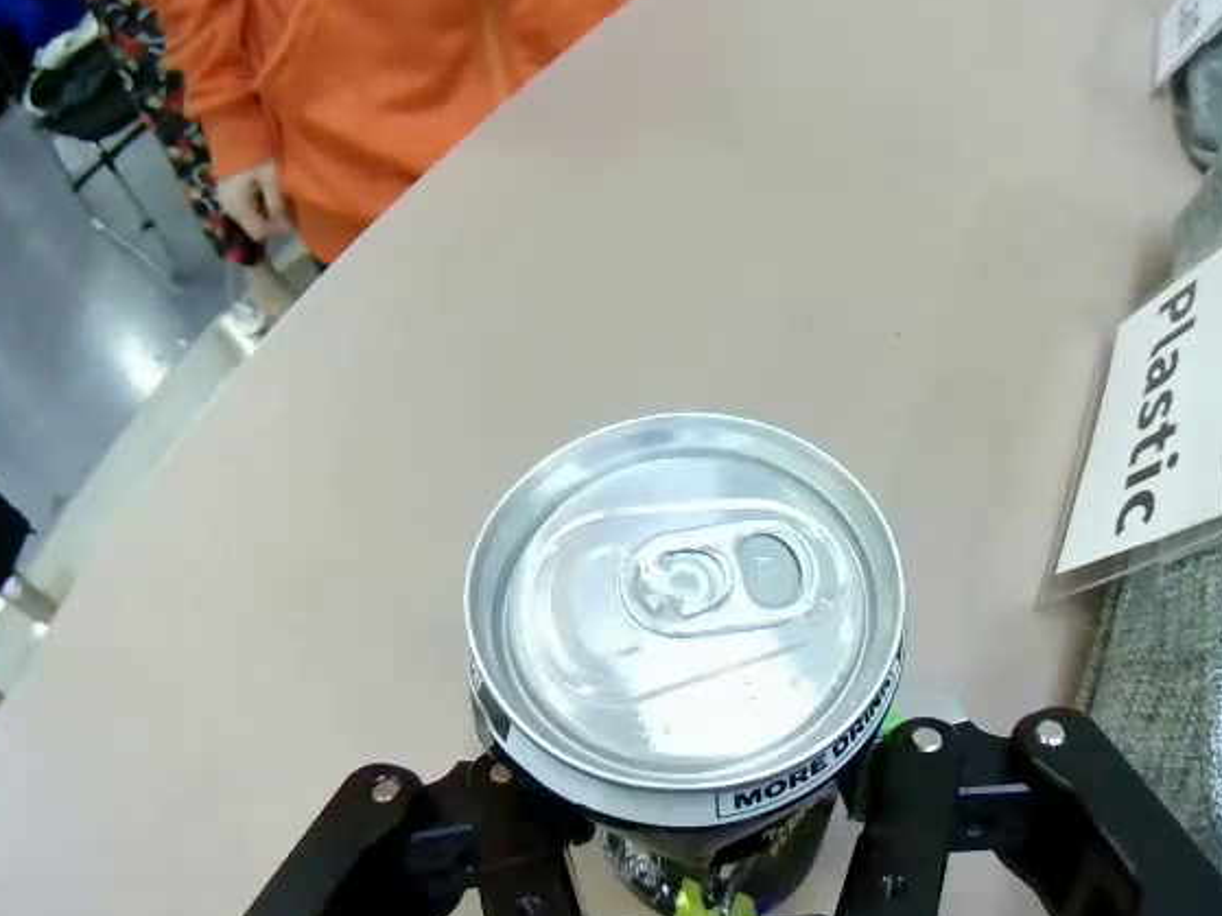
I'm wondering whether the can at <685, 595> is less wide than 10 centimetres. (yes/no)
yes
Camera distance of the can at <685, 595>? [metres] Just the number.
0.105
